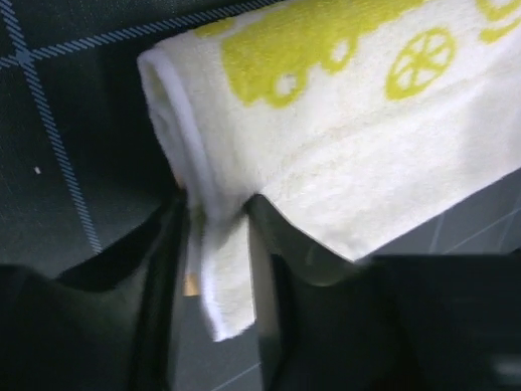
[INFO] the towel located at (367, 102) L/R of the fingertips: right
[INFO] end effector to the towel axial: 2.4 centimetres
